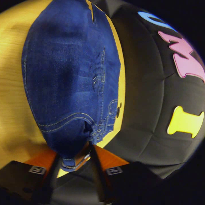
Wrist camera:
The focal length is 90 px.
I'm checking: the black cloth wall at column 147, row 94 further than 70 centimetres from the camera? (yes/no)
No

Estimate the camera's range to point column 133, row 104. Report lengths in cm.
About 51.1 centimetres

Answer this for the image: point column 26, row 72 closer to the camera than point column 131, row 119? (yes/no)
Yes

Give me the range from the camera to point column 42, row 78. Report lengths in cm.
About 7.2 centimetres

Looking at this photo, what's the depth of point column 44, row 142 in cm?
About 9.5 centimetres

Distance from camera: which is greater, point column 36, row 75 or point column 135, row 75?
Point column 135, row 75

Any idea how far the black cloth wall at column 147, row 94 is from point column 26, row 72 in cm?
About 51.0 centimetres

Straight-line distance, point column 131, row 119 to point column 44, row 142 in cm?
About 50.5 centimetres

